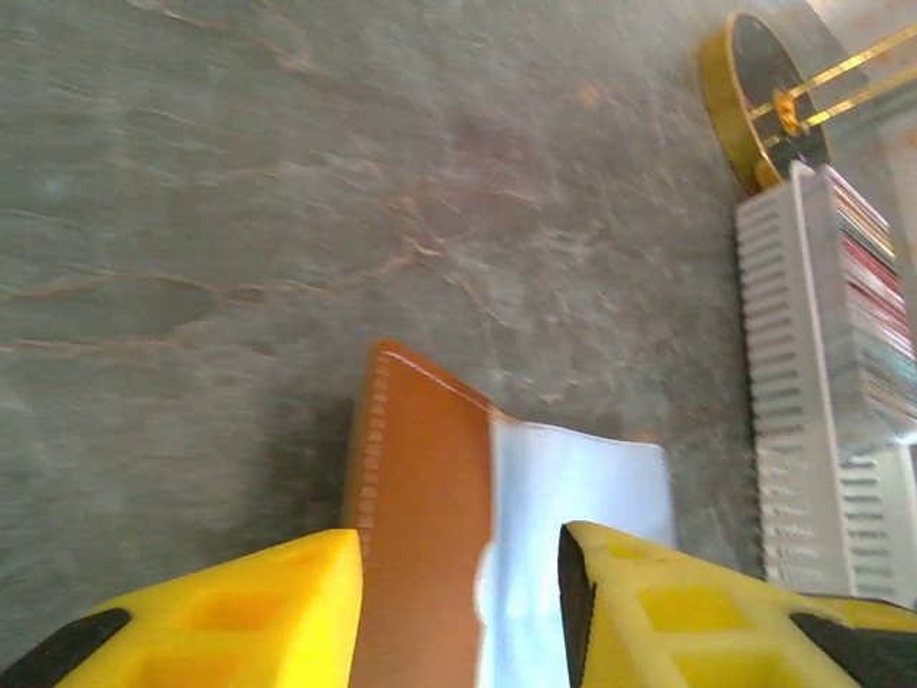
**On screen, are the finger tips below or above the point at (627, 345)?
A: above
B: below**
B

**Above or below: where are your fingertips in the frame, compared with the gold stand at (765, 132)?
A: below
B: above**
A

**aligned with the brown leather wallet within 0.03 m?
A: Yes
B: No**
A

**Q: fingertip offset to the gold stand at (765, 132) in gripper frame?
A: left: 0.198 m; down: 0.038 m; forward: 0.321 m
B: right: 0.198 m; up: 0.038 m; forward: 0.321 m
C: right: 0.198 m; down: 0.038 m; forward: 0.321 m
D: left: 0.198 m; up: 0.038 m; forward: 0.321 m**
B

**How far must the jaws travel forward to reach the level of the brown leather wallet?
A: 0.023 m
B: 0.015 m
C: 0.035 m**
C

